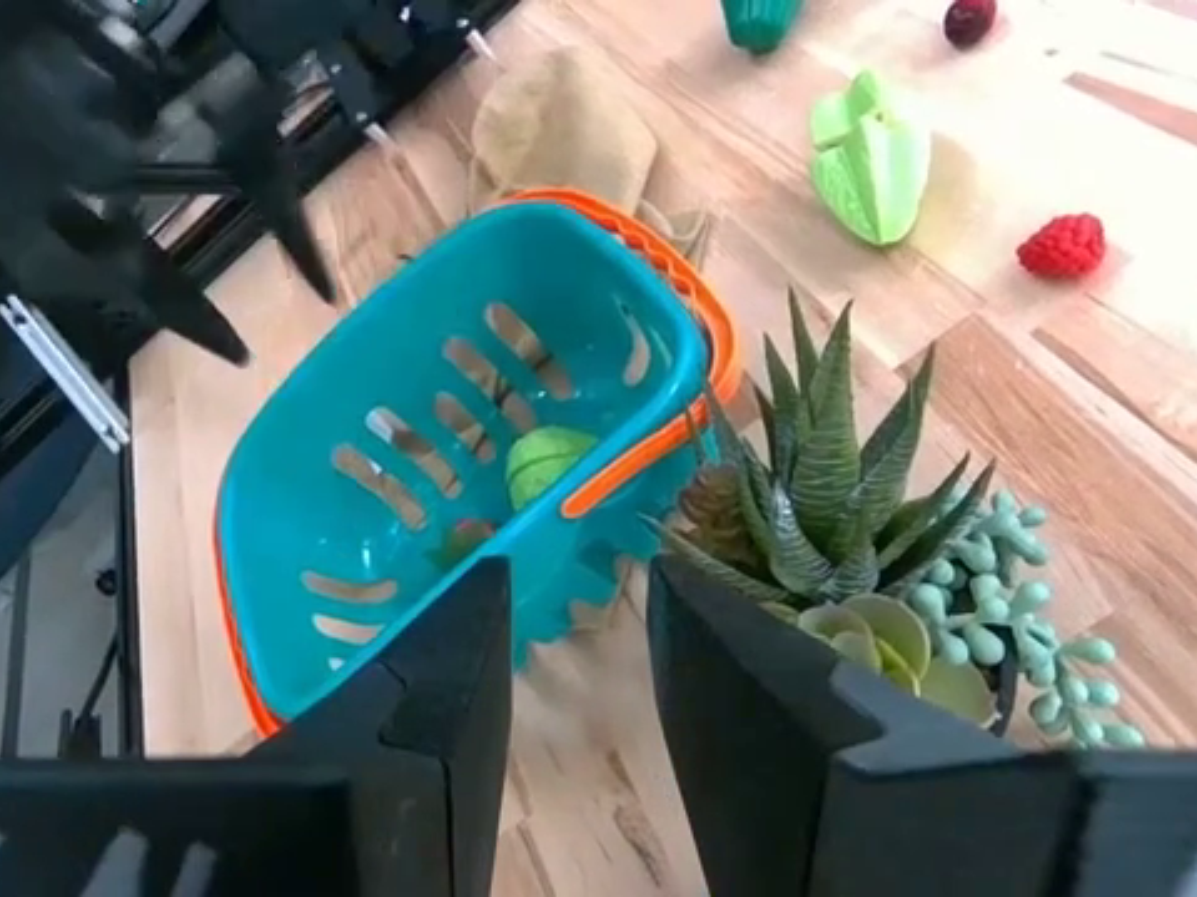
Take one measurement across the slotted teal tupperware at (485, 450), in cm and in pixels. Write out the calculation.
Physical size ≈ 22.2 cm
Endpoints: (234, 652), (678, 297)
Size in the image = √((678 - 234)² + (652 - 297)²) = 568 px
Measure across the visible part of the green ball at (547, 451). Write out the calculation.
Physical size ≈ 3.7 cm
Endpoints: (509, 490), (569, 430)
Size in the image = √((569 - 509)² + (490 - 430)²) = 85 px
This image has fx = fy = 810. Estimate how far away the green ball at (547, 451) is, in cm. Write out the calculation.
Distance from the camera = focal length · physical size / size in the image = 810 · 3.7 / 85 = 35.3 cm
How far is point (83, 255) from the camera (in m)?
0.267
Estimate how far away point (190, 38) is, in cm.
25.4
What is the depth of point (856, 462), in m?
0.217
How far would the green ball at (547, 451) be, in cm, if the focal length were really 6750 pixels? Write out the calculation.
Distance from the camera = focal length · physical size / size in the image = 6750 · 3.7 / 85 = 293.8 cm
